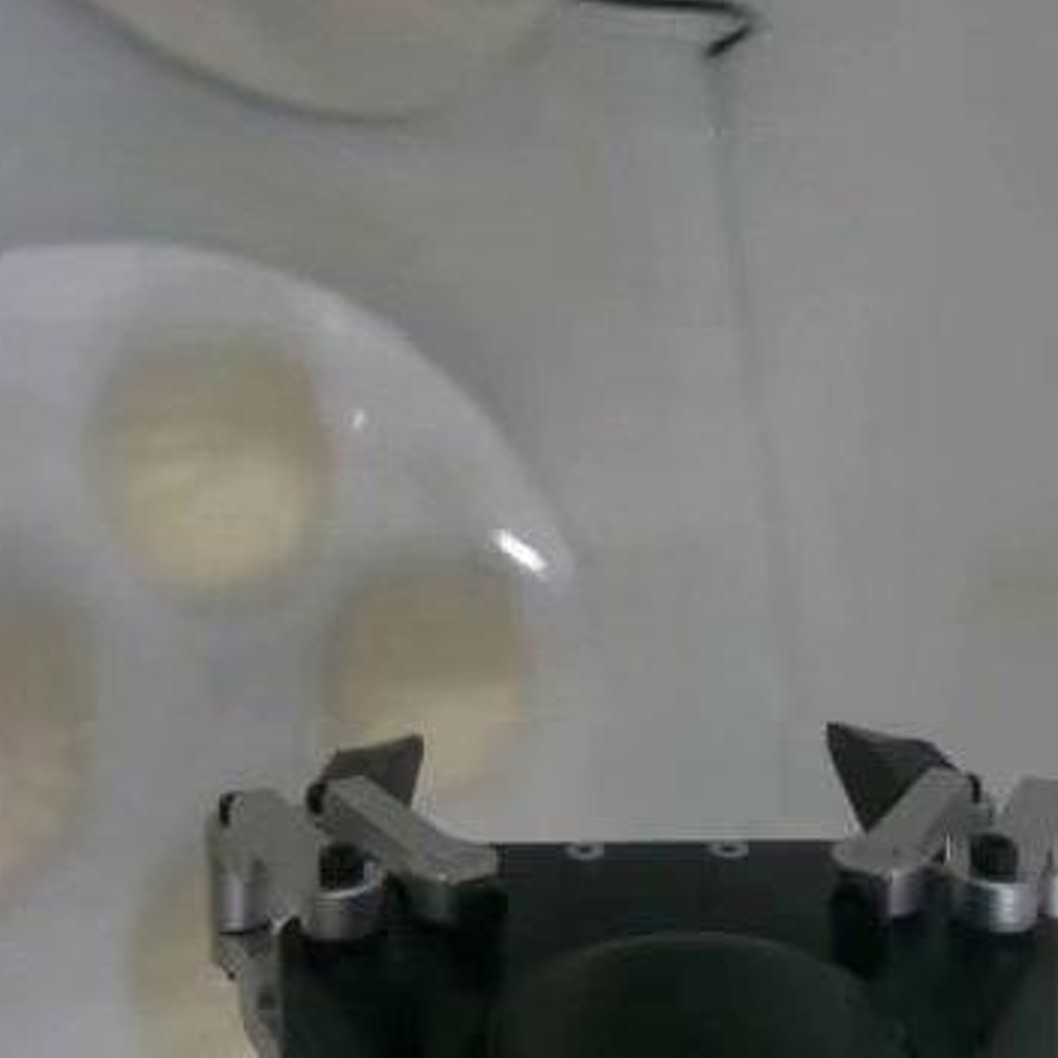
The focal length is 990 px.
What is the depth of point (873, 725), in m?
0.524
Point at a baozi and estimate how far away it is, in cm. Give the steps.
Location: (211, 464)
Edge pixels: (204, 343), (227, 591)
Size in pixels = sqrt((227 - 204)**2 + (591 - 343)**2) = 249 px
Actual size ~ 8.5 cm
Distance = focal length * actual size / size in pixels = 990 * 8.5 / 249 = 33.8 cm
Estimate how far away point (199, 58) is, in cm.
36.9
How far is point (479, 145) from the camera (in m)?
0.458
